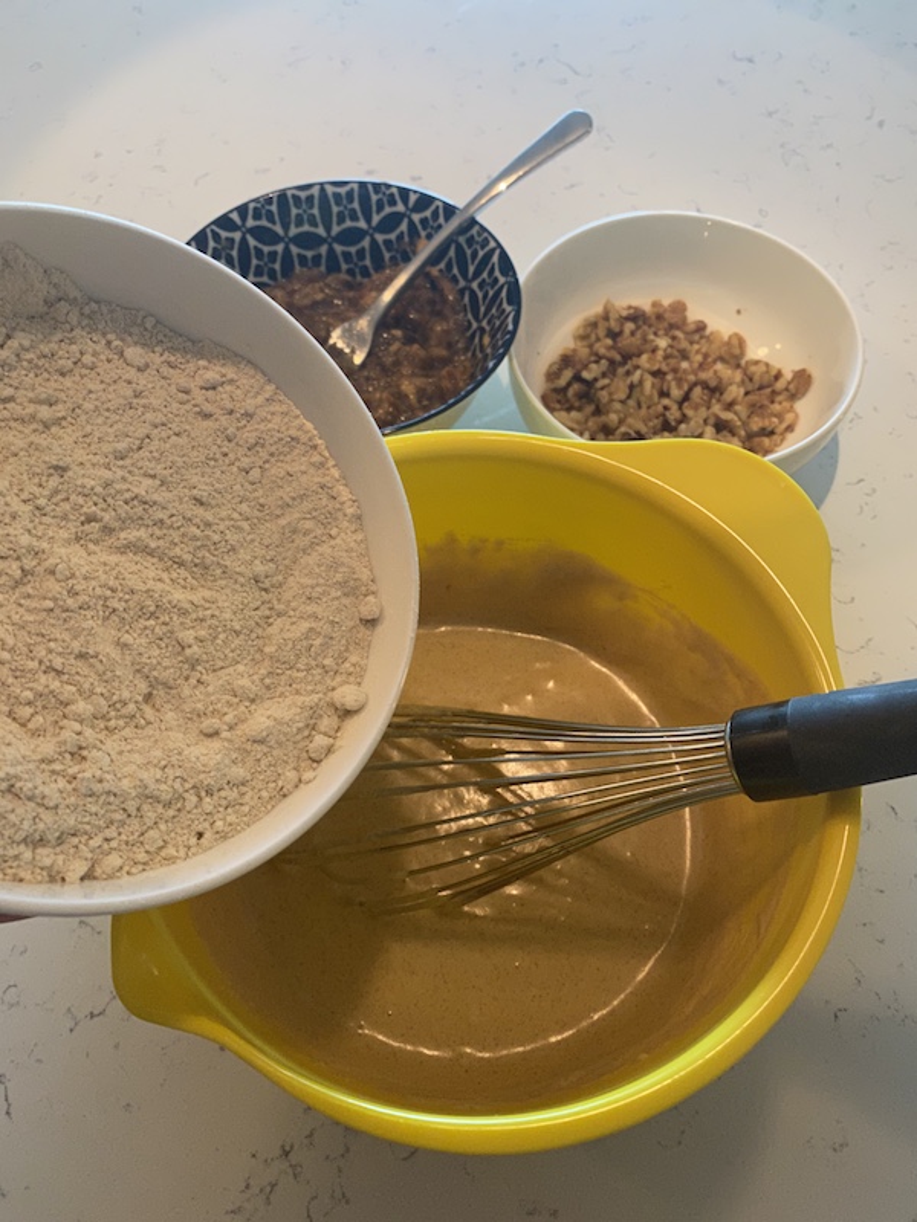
- the yellow mixing bowl located at 711,579 - width: 24.9cm
- the beige batter located at 540,935 span across: 19.5cm
- the blue patterned bowl located at 369,249_width: 12.2cm
